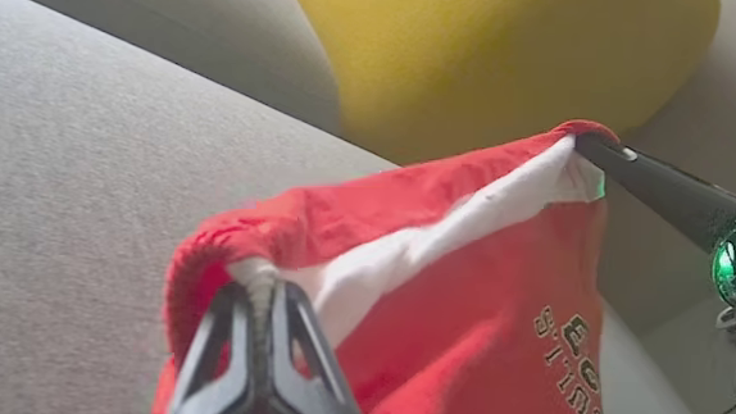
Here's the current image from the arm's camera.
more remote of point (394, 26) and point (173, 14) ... point (394, 26)
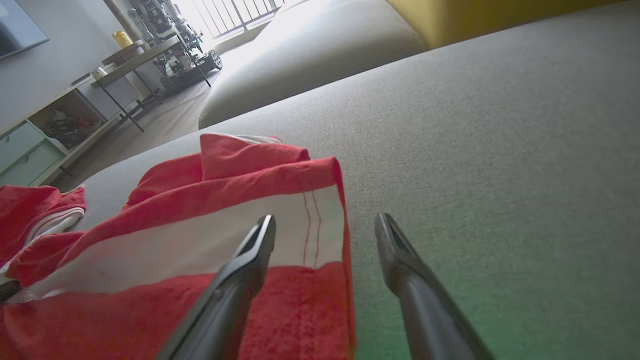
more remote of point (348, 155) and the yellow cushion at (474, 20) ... the yellow cushion at (474, 20)
